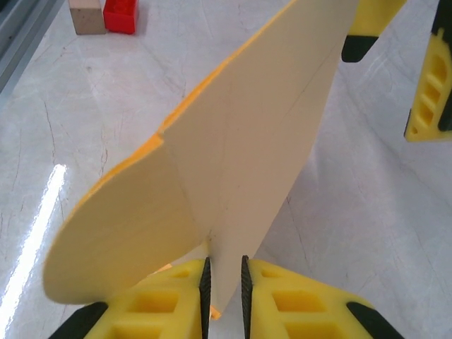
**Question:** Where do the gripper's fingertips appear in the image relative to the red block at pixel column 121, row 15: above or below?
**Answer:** In the image, the gripper's fingertips are below the red block at pixel column 121, row 15.

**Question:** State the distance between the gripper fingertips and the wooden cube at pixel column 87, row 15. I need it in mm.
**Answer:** Distance from the claw tips to the wooden cube at pixel column 87, row 15 is estimated at 307 millimeters.

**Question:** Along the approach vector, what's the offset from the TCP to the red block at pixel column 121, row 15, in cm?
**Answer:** In the pointing direction, the distance still to close between the jaws and the red block at pixel column 121, row 15 is 26.7 centimeters.

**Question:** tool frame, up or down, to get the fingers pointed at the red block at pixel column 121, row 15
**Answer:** In the tool frame, pointing straight at the red block at pixel column 121, row 15 requires the gripper to move up.

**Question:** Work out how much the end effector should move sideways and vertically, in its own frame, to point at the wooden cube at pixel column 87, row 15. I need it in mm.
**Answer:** In the gripper's own frame, pointing the fingers straight at the wooden cube at pixel column 87, row 15 calls for a shift of 142 millimeters left and 90 millimeters up.

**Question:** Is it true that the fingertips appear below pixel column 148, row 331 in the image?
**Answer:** No.

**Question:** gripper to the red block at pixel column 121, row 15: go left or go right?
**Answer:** In the photo, the red block at pixel column 121, row 15 is found to the left of the gripper.

